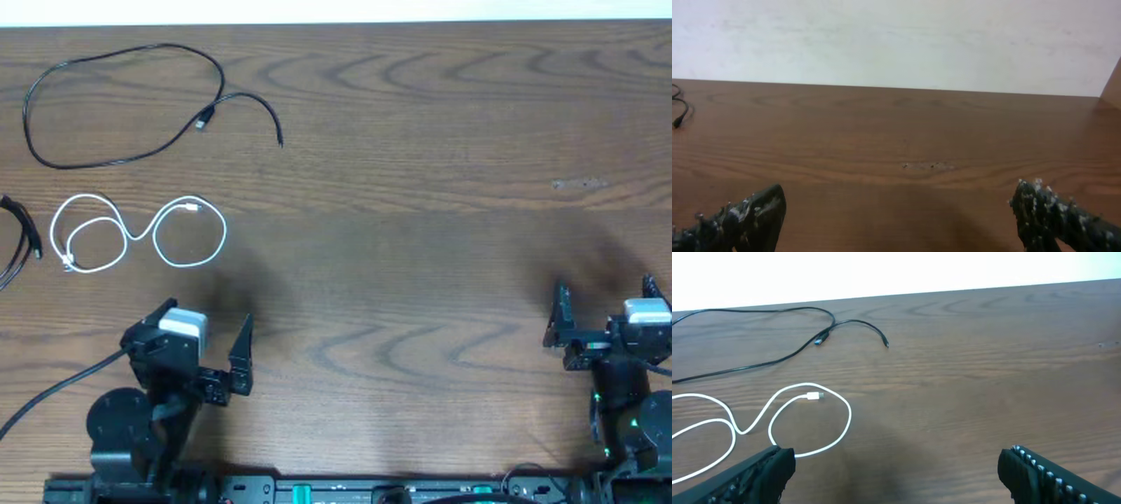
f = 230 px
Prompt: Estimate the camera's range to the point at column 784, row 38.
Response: approx. 55.6 centimetres

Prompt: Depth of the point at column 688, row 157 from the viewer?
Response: approx. 35.4 centimetres

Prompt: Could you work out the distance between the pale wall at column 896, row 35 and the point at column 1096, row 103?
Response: approx. 53.6 centimetres

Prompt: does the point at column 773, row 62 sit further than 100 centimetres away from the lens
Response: no

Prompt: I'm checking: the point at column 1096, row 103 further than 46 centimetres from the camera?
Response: yes

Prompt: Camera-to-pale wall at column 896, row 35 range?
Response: approx. 54.6 centimetres

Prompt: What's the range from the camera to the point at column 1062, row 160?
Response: approx. 37.8 centimetres

